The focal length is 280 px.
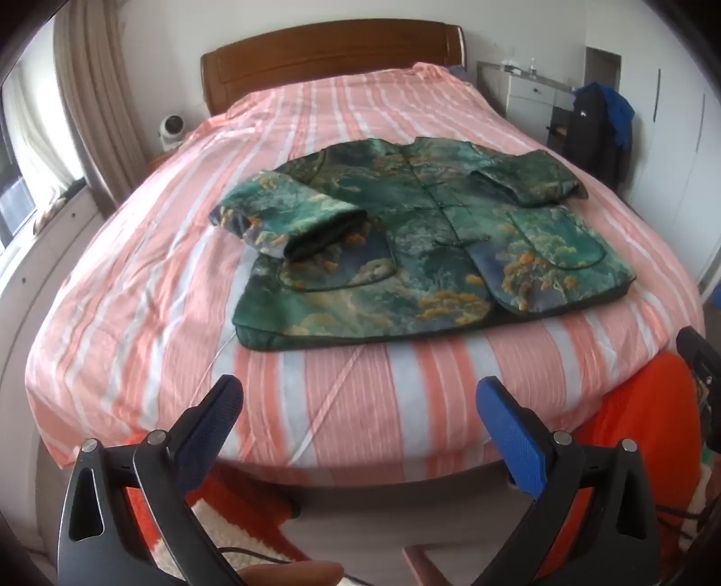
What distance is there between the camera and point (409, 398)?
21.5cm

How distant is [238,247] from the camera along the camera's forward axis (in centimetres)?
35.0

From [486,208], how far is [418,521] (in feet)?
2.246

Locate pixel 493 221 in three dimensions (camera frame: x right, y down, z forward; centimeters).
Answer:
(17.0, -10.0, 31.5)

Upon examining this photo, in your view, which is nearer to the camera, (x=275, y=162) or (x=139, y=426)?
(x=139, y=426)

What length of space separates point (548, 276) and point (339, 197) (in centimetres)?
28.6

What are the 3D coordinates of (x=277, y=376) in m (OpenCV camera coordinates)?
(-0.070, 0.065, 0.227)

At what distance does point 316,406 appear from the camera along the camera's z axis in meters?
0.215

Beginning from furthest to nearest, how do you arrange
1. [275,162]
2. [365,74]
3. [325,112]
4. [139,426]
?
[365,74] → [325,112] → [275,162] → [139,426]

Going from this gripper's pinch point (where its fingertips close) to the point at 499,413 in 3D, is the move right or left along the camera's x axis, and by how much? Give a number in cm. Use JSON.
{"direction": "right", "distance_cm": 5.1}

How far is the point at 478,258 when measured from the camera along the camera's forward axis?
0.896ft

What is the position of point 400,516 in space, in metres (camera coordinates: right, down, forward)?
(0.101, 0.524, 0.527)

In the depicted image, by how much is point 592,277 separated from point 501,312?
0.153 metres

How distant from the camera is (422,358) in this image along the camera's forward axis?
233 millimetres

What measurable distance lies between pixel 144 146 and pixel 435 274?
2.678m

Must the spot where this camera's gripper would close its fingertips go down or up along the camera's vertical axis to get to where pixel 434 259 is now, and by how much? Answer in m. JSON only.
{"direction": "up", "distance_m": 0.076}

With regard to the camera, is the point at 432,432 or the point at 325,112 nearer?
the point at 432,432

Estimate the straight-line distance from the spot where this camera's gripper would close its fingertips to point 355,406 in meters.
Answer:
0.098

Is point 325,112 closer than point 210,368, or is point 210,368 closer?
point 210,368

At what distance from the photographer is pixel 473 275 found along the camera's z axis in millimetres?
258

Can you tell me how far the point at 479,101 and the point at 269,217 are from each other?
5.281 feet

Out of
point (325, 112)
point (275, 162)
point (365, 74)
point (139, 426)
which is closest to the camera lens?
point (139, 426)

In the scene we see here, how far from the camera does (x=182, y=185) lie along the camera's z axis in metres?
0.575

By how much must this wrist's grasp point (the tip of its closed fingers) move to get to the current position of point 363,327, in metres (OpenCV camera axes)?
(0.004, -0.013, 0.105)

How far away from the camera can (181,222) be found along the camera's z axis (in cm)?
44.8

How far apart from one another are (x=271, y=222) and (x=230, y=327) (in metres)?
0.136

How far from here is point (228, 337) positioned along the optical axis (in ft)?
0.839
